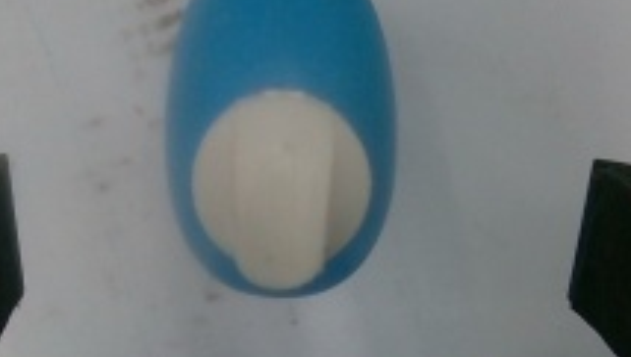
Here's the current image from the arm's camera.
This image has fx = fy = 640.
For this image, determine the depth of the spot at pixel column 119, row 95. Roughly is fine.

approx. 31 cm

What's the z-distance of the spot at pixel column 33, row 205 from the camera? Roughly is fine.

approx. 32 cm

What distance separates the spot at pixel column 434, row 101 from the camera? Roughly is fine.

approx. 33 cm

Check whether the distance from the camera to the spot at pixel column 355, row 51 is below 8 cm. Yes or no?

no

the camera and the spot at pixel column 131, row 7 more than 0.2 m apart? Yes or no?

yes

